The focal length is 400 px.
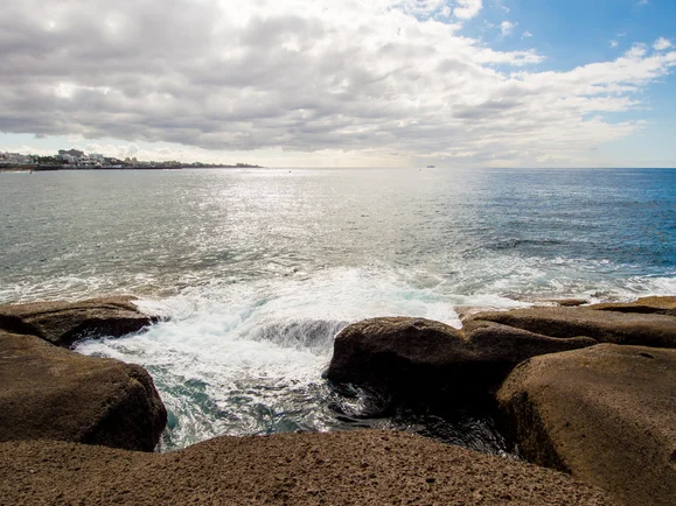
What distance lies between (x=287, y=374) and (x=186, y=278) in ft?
46.4

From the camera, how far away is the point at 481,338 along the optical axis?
12100 millimetres

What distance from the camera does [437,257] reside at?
30324mm

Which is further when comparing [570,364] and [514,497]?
[570,364]

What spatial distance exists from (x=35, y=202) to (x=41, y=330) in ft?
232

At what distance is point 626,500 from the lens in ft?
20.8

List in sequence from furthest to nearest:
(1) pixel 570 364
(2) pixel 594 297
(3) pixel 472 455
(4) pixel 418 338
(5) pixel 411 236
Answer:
(5) pixel 411 236
(2) pixel 594 297
(4) pixel 418 338
(1) pixel 570 364
(3) pixel 472 455

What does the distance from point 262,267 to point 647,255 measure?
29406mm

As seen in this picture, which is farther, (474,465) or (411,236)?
(411,236)

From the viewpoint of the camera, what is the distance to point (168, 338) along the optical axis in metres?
15.7

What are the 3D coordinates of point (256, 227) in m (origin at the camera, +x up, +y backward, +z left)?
(2.92, -46.33, 9.54)

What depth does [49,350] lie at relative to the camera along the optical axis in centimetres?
1149

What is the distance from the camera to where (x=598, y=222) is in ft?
157

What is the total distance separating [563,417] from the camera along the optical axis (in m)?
8.30

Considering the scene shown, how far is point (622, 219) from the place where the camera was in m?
49.2

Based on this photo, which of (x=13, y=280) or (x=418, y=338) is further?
(x=13, y=280)

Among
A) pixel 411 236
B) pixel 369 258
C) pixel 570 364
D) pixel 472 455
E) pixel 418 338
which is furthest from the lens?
pixel 411 236

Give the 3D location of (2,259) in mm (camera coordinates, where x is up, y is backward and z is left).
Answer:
(-469, -28651, 24206)

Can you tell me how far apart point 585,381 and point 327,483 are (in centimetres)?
663

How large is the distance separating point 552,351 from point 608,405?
355 centimetres

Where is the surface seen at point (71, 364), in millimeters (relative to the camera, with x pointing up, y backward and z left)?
(-2917, -10372, 6960)

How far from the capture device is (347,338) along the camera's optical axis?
12.6m

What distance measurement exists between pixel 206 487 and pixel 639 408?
333 inches
